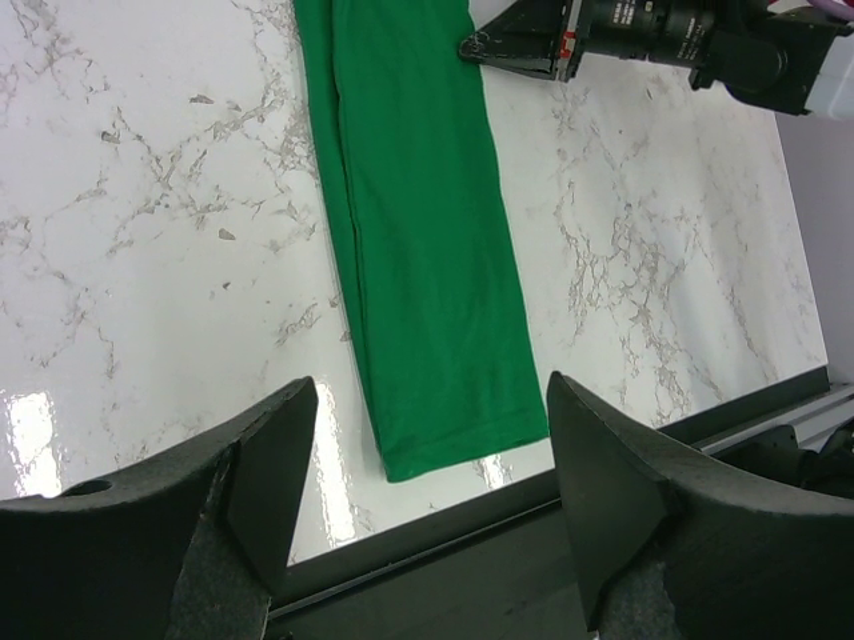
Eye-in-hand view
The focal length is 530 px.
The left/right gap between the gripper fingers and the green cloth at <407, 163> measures 18 mm to the left.
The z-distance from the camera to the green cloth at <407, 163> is 401 mm.
